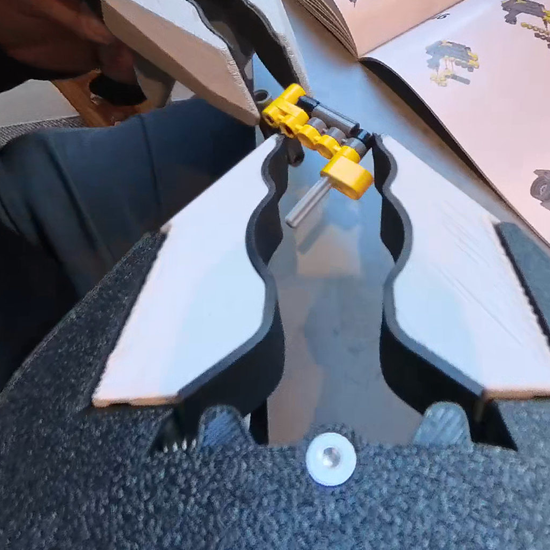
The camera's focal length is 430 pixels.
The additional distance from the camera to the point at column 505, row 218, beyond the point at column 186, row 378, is 4.0 inches.
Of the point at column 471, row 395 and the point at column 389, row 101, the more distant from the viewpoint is the point at column 389, row 101.
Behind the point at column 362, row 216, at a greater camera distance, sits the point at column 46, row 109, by 39.5 inches.
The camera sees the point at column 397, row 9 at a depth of 8.1 inches.
